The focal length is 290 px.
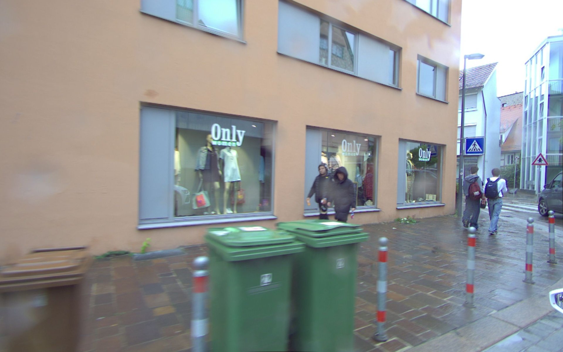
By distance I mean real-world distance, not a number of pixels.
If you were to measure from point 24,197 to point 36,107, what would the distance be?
4.40ft

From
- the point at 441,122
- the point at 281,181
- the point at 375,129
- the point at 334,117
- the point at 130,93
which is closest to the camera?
the point at 130,93

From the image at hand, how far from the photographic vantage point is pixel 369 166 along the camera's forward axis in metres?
10.2

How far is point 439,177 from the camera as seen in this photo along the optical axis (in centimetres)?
1134

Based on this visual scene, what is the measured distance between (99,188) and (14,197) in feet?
3.59

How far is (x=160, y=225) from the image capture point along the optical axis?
5.50 metres

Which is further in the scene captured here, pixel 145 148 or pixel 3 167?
pixel 145 148

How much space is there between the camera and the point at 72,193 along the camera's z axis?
15.6 ft

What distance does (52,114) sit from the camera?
180 inches

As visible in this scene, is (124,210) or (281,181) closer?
(124,210)

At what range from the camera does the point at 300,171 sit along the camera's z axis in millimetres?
7365

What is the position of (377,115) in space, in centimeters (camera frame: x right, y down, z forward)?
(290, -186, 894)

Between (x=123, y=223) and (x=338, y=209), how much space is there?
426cm

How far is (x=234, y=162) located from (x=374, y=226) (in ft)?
15.4

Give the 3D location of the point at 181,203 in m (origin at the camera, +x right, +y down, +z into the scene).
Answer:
(-2.30, 0.55, 6.53)

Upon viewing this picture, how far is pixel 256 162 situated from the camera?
756cm

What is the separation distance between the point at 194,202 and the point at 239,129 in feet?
6.21

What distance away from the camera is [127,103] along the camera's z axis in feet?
16.8

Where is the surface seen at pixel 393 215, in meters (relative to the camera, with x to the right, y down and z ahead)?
(3.66, 1.19, 9.58)

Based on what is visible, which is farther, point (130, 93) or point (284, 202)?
point (284, 202)

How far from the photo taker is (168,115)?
566 centimetres

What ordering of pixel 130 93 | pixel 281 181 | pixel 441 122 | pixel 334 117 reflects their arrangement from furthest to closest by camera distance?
pixel 441 122
pixel 334 117
pixel 281 181
pixel 130 93

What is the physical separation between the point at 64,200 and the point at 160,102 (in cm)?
223
